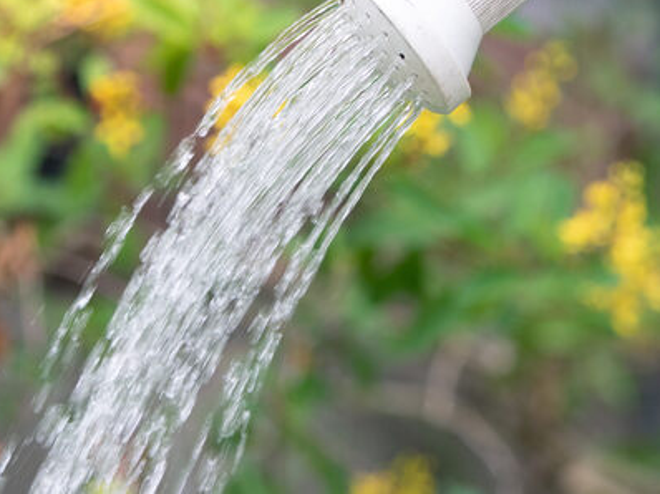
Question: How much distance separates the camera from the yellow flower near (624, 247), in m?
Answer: Approximately 1.033 metres.

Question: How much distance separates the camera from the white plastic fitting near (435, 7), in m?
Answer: Approximately 0.665 metres.

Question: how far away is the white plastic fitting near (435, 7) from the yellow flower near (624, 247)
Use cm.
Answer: Around 40.6 centimetres.

